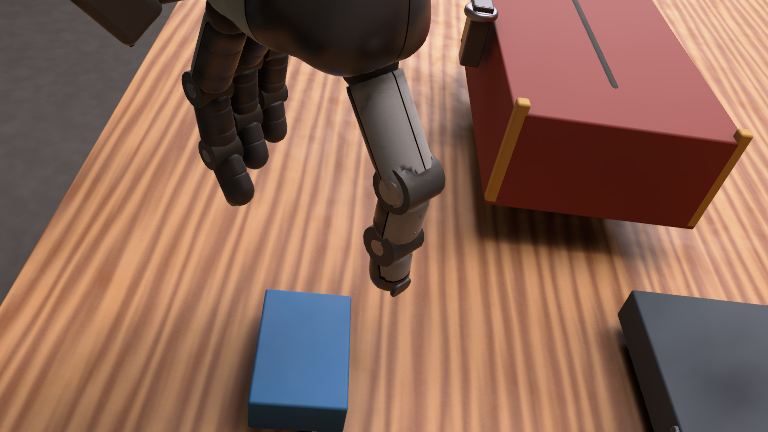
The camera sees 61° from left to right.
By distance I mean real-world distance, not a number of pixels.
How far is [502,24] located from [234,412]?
1.280 feet

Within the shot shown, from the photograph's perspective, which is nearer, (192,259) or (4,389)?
(4,389)

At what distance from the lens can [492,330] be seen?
491mm

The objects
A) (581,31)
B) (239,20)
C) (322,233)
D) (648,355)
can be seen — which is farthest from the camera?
(581,31)

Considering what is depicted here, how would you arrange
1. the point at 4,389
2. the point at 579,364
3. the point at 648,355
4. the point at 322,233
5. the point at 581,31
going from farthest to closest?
the point at 581,31
the point at 322,233
the point at 579,364
the point at 648,355
the point at 4,389

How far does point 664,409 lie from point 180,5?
0.686m

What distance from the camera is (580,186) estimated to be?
51.3 cm

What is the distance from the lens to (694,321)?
466 mm

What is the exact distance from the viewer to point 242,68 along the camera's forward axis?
31.5 centimetres

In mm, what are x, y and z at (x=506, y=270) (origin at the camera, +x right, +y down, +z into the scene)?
(102, 45, 540)

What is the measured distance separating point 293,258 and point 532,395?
20.8 cm

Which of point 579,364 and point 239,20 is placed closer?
point 239,20

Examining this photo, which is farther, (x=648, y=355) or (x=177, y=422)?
(x=648, y=355)

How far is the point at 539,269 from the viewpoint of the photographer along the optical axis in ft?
1.794

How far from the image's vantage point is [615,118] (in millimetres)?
482

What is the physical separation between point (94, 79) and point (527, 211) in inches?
69.95

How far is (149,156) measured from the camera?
1.899 ft

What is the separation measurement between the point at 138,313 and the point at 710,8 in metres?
1.002

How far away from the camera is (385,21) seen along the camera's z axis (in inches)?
8.76

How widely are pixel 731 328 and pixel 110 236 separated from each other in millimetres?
469

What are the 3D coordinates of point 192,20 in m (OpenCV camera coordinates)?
(-0.228, -0.232, 0.769)

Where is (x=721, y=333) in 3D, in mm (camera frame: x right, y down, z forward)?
(240, 84, 462)

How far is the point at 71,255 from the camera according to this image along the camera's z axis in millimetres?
484
